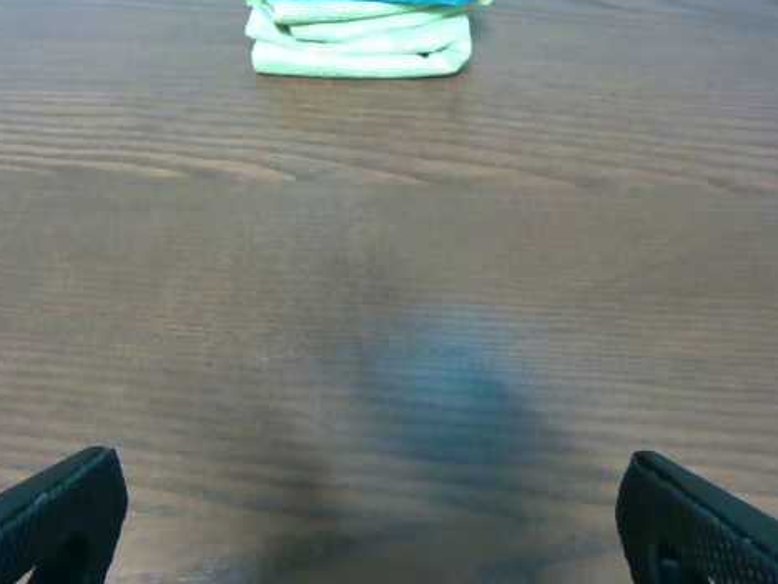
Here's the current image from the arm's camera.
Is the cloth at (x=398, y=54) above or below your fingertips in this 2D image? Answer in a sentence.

In the 2D image, the cloth at (x=398, y=54) is above the fingertips.

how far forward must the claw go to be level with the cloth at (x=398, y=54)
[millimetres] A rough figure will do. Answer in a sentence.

The cloth at (x=398, y=54) lies ahead of the gripper tips, along the gripper axis, by 317 mm.

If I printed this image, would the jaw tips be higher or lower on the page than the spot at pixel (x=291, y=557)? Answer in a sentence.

The jaw tips are higher in the image.

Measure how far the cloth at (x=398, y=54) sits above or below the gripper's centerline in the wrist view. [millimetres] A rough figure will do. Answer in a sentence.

Aligning the fingers with the cloth at (x=398, y=54), as seen in the wrist camera, takes a vertical move of 53 mm up.

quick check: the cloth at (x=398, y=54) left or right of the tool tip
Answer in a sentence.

Relative to my fingers, the cloth at (x=398, y=54) is on my right.

